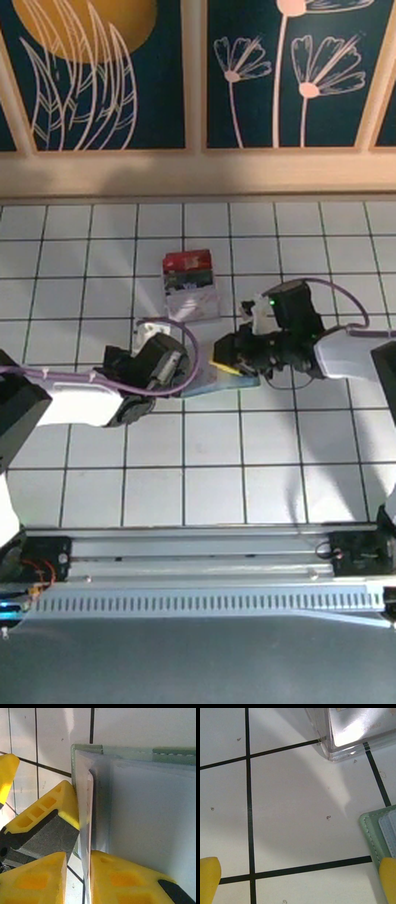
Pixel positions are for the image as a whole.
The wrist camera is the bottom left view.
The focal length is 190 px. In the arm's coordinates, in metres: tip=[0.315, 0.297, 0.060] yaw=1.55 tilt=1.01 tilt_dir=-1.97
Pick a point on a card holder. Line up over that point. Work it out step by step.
Card holder: at (159, 818)
Where the gripper would land: (132, 840)
Error right in the picture ≈ 0.018 m
Error up in the picture ≈ 0.018 m
Picture right, in the arm's axes = (cos(yaw), sin(yaw)) = (cos(1.55), sin(1.55)) = (0.021, 1.000)
Picture up, in the arm's axes = (-sin(yaw), cos(yaw)) = (-1.000, 0.021)
Move = error right × picture right + error up × picture up = 0.018 × (0.021, 1.000) + 0.018 × (-1.000, 0.021) = (-0.018, 0.018) m
Target = tip + move = (0.315, 0.297) + (-0.018, 0.018) = (0.297, 0.315) m
Distance to move = √((-0.018)² + 0.018²) = 0.025 m
Lined up to begin with (within 0.02 m)? 0.025 ≥ 0.02, so no
